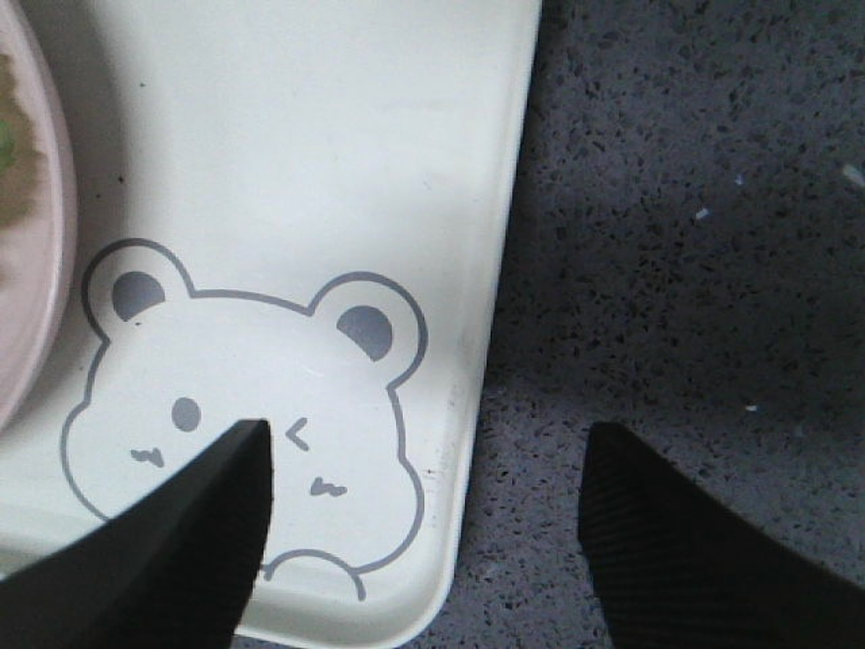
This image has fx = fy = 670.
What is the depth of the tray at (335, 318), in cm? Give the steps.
Real size ≈ 12.6 cm
Opposite edges: (70, 303), (488, 327)
Size in pixels = √((488 − 70)² + (327 − 303)²) = 419 px
Depth = focal length × real size / size in pixels = 670 × 12.6 / 419 = 20.1 cm
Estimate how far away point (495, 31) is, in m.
0.170
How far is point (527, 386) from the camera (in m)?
0.190
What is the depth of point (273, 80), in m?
0.185
